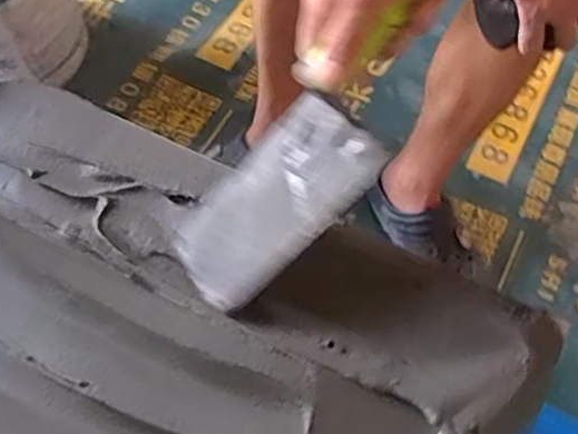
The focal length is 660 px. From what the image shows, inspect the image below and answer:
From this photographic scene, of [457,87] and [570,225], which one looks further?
[570,225]

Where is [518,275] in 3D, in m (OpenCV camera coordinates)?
(0.320, 0.080, 0.902)

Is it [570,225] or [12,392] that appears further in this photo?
[570,225]

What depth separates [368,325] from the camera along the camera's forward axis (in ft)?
1.662

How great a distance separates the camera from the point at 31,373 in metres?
0.500

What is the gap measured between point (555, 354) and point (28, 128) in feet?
1.598

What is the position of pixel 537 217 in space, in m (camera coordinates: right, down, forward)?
(0.366, 0.000, 0.947)

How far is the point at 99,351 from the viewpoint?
507mm

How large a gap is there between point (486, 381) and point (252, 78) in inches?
29.12

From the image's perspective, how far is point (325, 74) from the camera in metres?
0.432

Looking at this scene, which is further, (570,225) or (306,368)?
(570,225)

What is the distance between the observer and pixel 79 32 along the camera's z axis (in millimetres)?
1115

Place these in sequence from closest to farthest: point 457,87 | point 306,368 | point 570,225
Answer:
1. point 306,368
2. point 457,87
3. point 570,225

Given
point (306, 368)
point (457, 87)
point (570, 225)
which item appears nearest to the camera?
point (306, 368)

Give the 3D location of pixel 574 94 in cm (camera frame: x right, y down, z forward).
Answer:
(46.7, -20.2, 104.1)

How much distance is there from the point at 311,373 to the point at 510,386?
144mm

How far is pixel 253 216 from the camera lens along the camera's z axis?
0.518 meters

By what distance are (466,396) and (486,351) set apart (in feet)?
0.127

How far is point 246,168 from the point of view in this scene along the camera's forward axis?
537 mm

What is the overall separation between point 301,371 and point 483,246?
0.526 m

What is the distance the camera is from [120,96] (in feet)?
3.575

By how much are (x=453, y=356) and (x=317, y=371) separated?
0.102m

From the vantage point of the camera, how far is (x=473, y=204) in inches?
38.22
